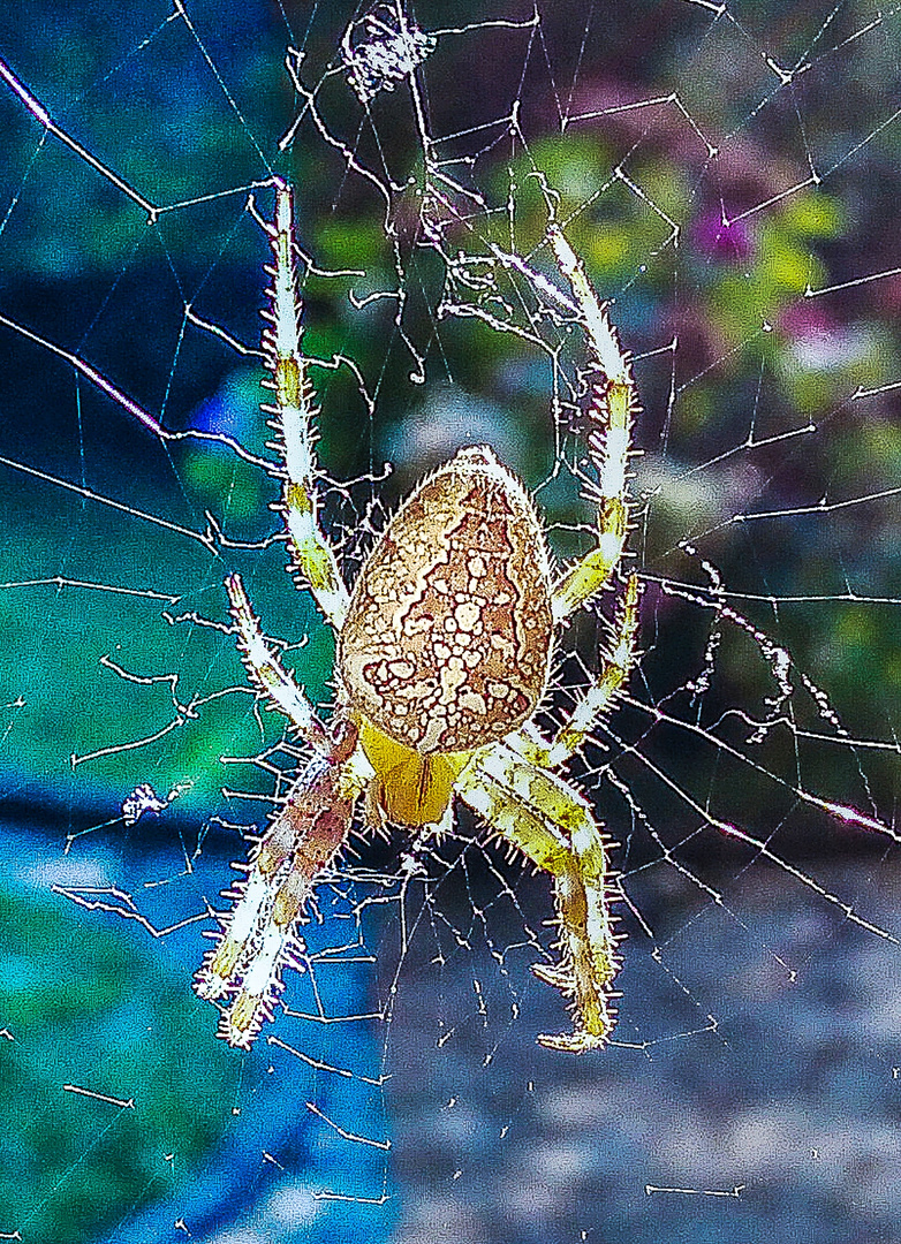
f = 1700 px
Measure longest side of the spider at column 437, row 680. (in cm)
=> Approx. 2.9 cm.
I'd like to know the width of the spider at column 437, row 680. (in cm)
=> Approx. 1.2 cm.
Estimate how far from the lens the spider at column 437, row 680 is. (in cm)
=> Approx. 5.4 cm.
